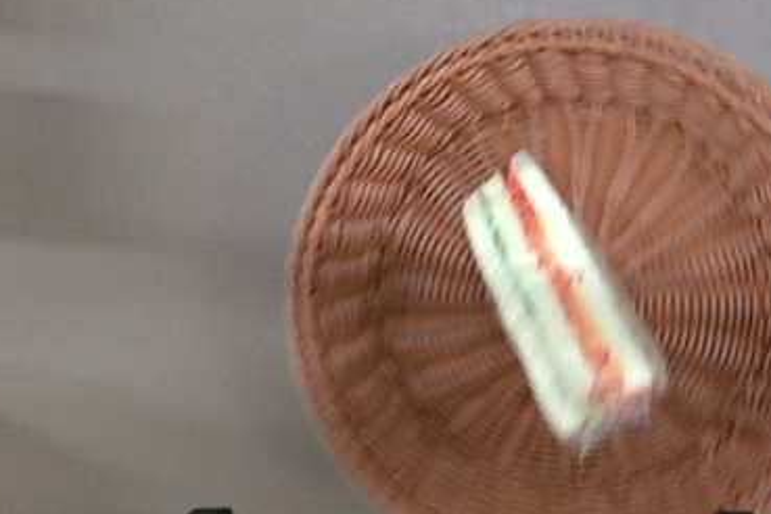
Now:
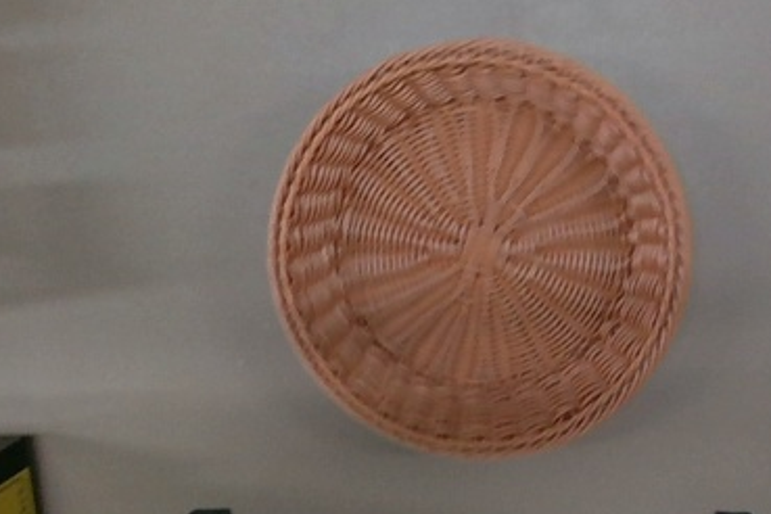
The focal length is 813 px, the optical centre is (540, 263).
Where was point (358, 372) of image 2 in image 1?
[374, 425]
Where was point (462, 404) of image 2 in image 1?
[500, 496]
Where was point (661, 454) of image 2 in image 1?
out of view
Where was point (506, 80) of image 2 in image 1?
[660, 86]
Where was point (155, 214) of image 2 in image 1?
[161, 160]
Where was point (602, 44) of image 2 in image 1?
out of view
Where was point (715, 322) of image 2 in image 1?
out of view
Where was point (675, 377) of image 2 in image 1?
out of view
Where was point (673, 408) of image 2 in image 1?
out of view
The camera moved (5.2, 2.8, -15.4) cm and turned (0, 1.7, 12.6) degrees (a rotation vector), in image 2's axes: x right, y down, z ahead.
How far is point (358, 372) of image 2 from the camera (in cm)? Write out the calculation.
Same point in image 1: (374, 425)
Lens distortion: small
Corrected for the turn = (374, 425) rotated by (0, -1.7, -12.6) degrees = (389, 461)
Parallax in y = 461 − 372 = 89 px
Pixels from centre = 461 − 263 = 198 px
Depth = (focal length × move down − pixels from centre × move ahead) ÷ parallax = (813 × 2.8 − 198 × (-15.4)) ÷ 89 = (2276.4 − (-3049.2)) ÷ 89 = 5325.6 ÷ 89 = 59.8 cm
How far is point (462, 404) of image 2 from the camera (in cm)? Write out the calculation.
Same point in image 1: (500, 496)
Lens distortion: small
Corrected for the turn = (500, 496) rotated by (0, -1.7, -12.6) degrees = (528, 502)
Parallax in y = 502 − 404 = 98 px
Pixels from centre = 502 − 263 = 239 px
Depth = (focal length × move down − pixels from centre × move ahead) ÷ parallax = (813 × 2.8 − 239 × (-15.4)) ÷ 98 = (2276.4 − (-3680.6)) ÷ 98 = 5957 ÷ 98 = 60.8 cm
